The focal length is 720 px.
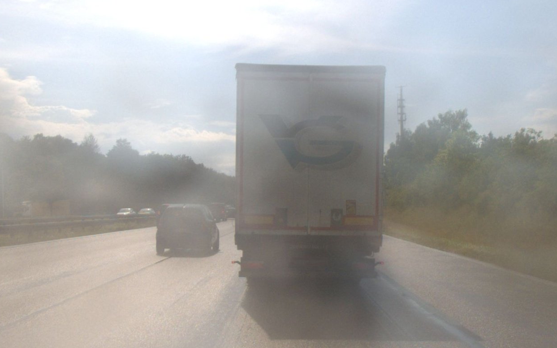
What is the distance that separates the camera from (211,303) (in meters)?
11.9

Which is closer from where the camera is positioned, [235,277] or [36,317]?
[36,317]

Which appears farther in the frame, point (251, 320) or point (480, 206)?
point (480, 206)

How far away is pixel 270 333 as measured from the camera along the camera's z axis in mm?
8751

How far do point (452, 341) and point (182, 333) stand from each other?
324cm

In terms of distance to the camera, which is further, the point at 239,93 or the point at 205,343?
the point at 239,93

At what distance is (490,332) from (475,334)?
0.23 meters

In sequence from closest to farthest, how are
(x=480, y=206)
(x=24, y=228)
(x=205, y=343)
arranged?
1. (x=205, y=343)
2. (x=24, y=228)
3. (x=480, y=206)

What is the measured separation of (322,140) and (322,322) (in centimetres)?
362

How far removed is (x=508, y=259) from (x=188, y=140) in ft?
40.7

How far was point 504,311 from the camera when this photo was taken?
10.8 metres

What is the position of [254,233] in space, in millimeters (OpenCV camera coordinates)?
(-401, 961, 12273)

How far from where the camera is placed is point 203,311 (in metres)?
10.6

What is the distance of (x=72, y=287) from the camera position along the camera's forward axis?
13825 millimetres

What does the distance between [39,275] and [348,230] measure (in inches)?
301

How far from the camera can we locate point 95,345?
316 inches

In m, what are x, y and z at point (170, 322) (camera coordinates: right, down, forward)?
(-1.39, 1.82, 9.25)

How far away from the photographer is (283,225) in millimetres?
12298

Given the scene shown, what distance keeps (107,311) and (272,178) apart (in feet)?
11.5

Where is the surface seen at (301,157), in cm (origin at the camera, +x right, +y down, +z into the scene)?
(40, -26, 1232)

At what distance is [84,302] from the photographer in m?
11.5

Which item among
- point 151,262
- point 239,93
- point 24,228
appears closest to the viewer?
point 239,93

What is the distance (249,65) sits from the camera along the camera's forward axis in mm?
12461
